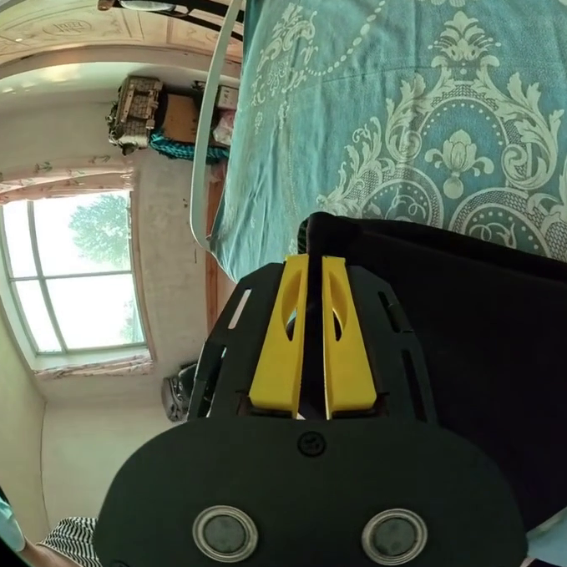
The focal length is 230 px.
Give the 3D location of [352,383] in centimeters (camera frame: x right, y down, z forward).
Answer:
(2.0, 3.0, 6.5)

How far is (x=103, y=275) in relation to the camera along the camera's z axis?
2.958 meters

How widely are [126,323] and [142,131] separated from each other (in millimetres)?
3081

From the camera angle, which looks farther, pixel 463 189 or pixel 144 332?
pixel 144 332

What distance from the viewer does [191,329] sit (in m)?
3.836

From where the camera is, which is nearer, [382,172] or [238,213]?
[382,172]

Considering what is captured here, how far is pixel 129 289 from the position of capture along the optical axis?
324.3 cm

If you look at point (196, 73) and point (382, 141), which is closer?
point (382, 141)

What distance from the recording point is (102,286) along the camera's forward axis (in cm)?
302.2

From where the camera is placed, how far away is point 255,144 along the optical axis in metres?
0.516

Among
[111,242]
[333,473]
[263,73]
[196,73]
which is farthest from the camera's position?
[111,242]

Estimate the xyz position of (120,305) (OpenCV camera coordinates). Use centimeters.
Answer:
(-263.9, 38.9, 329.2)

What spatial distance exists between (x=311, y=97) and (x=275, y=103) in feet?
0.469

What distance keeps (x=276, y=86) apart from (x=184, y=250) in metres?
3.148

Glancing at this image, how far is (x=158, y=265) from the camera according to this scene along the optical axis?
313.3 cm

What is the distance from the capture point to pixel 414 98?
0.180m

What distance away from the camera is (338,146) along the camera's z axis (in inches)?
11.61

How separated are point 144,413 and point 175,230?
3534 mm

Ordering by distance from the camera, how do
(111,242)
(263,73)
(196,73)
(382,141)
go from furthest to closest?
(111,242)
(196,73)
(263,73)
(382,141)

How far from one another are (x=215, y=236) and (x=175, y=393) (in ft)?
12.470

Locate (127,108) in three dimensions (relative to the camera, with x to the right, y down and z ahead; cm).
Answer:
(-141.3, -145.7, 140.6)

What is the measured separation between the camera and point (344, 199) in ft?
0.986

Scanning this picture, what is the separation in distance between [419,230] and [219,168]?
10.012 ft
